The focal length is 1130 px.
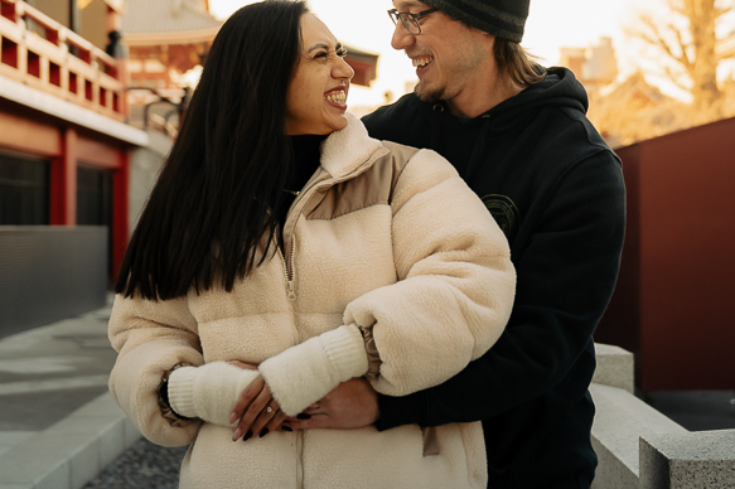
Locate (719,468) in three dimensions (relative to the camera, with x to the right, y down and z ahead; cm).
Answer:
(66, 41, 216)

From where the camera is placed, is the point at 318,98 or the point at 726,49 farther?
the point at 726,49

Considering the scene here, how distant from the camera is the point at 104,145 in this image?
17452 mm

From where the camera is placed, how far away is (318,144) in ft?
6.00

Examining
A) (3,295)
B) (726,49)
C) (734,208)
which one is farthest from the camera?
(726,49)

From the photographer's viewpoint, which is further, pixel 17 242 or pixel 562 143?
pixel 17 242

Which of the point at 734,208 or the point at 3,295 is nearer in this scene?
the point at 734,208

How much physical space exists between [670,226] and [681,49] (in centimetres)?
2317

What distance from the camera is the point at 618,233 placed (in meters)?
1.82

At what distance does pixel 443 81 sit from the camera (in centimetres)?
201

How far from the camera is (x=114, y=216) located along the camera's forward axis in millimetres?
18916

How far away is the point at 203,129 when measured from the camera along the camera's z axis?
1.78 meters

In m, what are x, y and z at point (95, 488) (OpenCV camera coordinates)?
(-1.26, 1.12, 5.36)

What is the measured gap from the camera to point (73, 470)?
16.8 ft

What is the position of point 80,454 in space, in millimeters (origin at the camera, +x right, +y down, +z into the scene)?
(-1301, 942, 5217)

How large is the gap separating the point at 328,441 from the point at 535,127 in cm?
65

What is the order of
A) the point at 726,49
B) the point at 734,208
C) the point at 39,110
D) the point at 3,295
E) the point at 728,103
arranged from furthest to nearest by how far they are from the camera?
the point at 726,49 > the point at 728,103 > the point at 39,110 > the point at 3,295 > the point at 734,208

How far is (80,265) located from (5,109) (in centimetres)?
213

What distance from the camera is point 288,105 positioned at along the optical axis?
178cm

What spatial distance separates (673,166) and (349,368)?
18.3 ft

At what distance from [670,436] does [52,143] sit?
12.9 m

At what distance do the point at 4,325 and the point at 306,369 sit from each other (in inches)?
376

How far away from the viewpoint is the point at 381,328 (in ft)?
5.17
